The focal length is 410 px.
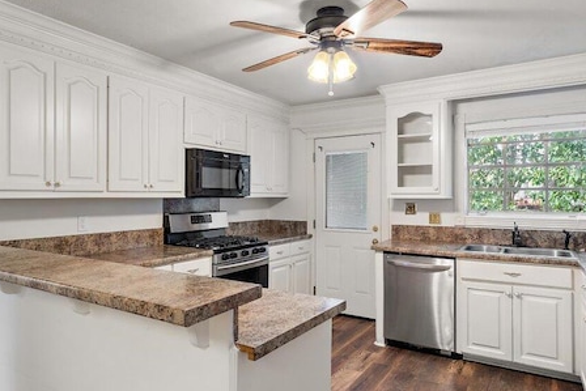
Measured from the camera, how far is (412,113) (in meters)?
3.86

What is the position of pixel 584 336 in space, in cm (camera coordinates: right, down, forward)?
(189, 92, 267)

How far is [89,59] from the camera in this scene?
2702 millimetres

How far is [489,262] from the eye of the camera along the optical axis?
3136 millimetres

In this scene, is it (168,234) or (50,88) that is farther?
(168,234)

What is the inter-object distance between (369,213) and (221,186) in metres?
1.64

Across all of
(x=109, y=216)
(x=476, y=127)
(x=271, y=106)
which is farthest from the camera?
(x=271, y=106)

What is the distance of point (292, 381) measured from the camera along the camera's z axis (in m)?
1.32

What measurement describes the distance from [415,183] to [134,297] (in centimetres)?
337

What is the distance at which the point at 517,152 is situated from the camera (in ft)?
11.9

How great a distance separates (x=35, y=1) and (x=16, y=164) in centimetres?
90

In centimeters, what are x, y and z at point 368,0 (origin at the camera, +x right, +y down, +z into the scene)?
(40, -105, 218)

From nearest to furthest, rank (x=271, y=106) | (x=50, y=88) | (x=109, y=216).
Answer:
(x=50, y=88)
(x=109, y=216)
(x=271, y=106)

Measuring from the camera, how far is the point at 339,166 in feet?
15.1

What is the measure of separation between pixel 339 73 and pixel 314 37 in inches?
11.0

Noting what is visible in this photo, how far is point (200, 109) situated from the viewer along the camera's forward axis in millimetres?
3605

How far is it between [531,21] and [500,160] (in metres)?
1.50

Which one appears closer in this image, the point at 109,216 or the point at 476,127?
the point at 109,216

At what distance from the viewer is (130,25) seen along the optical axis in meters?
2.54

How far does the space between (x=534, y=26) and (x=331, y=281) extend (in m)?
3.08

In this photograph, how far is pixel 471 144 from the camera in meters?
3.81

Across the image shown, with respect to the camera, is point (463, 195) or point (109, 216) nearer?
point (109, 216)

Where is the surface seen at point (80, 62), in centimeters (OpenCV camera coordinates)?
(-139, -87, 266)
